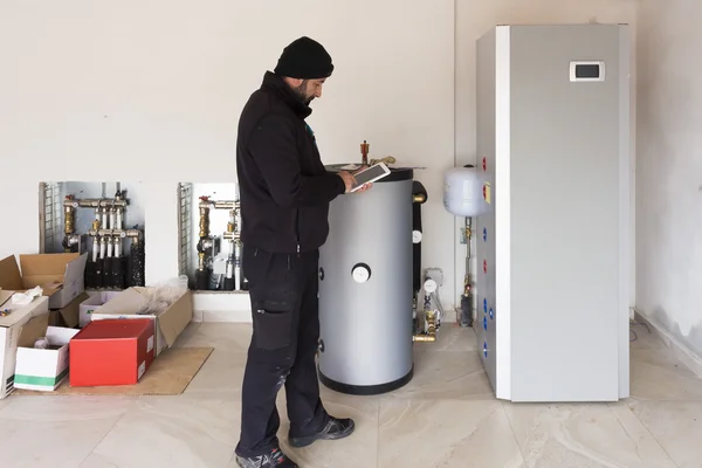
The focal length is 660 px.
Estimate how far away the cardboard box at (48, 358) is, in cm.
298.8
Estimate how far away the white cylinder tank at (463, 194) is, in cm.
328.3
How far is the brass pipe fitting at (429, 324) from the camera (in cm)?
363.1
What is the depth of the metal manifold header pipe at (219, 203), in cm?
406.6
